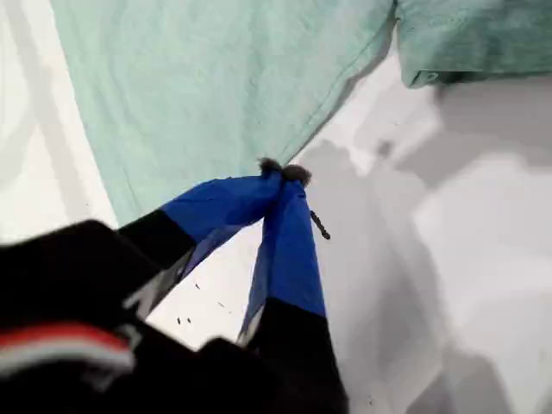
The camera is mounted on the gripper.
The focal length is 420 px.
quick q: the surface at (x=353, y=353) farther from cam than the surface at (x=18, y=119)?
no

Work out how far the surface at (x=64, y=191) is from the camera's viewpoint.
31.3 centimeters

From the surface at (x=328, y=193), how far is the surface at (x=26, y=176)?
26.7 centimeters

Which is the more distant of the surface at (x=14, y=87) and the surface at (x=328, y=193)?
the surface at (x=14, y=87)

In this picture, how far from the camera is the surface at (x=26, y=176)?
33.7 centimeters

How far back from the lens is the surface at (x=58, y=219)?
32.2 centimeters

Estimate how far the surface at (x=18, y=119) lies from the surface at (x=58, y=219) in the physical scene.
8.6 centimeters

